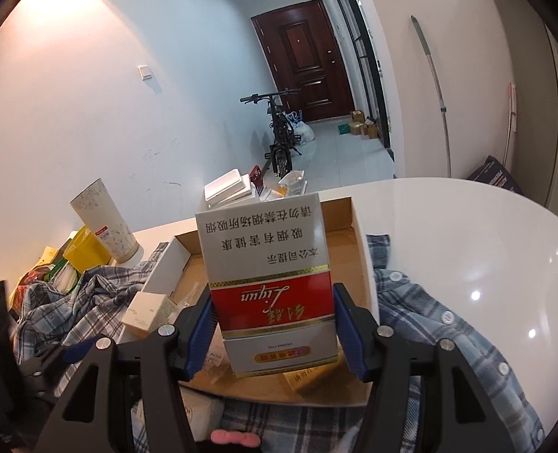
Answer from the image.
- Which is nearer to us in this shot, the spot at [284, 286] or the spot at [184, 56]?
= spot at [284, 286]
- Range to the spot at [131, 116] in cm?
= 84.5
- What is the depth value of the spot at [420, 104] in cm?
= 94.6
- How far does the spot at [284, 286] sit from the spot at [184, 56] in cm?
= 180.7
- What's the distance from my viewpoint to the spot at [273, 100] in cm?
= 181.4
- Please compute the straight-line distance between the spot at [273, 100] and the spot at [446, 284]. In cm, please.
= 203.8
